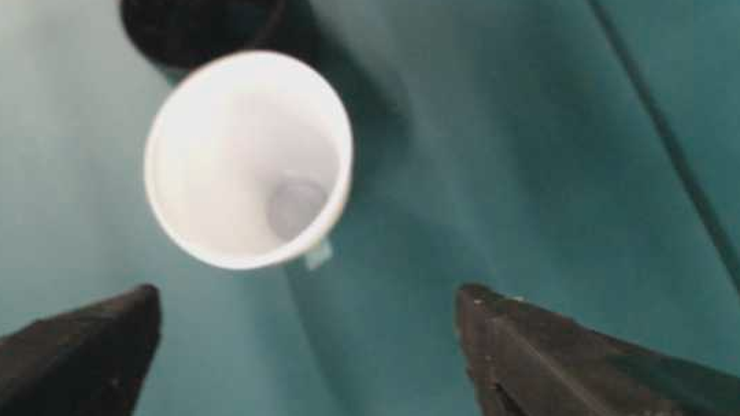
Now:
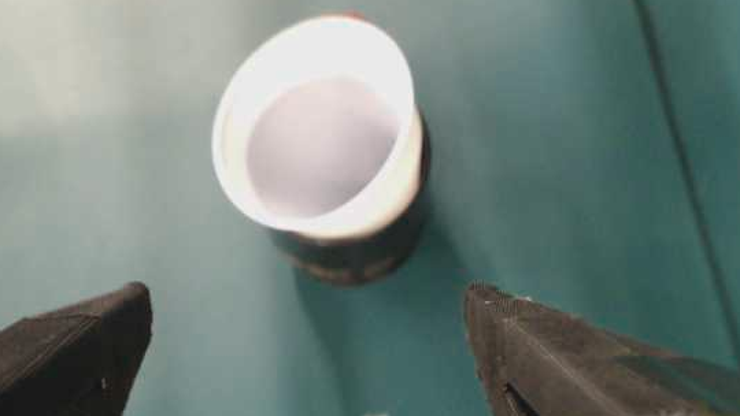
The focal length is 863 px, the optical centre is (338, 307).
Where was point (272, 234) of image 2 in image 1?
moved
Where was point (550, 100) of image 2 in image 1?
out of view
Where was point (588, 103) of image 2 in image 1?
out of view
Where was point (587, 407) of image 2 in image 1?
on the gripper
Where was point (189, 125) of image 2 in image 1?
out of view
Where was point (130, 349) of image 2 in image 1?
on the gripper
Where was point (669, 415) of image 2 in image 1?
on the gripper
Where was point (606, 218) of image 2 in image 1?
out of view
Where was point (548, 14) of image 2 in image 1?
out of view
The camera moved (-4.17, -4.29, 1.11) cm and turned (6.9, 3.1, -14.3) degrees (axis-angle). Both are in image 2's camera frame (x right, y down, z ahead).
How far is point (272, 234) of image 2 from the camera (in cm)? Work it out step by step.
Same point in image 1: it moved, so can't triangulate
Depth by eye ≈ 35.3 cm
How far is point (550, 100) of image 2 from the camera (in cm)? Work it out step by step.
Same point in image 1: out of view, so can't triangulate
Depth by eye ≈ 39.3 cm
